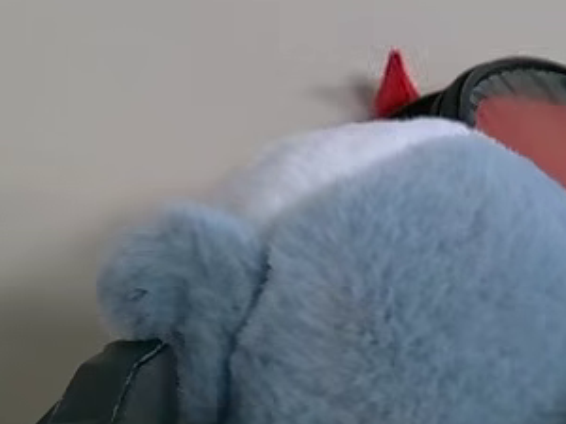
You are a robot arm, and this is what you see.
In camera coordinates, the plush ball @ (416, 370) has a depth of 85 mm.
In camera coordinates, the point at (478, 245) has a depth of 92 mm.
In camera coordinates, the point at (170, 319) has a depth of 88 mm.
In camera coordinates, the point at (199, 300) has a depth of 88 mm.
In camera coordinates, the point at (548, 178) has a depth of 106 mm.
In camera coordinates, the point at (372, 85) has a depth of 243 mm.
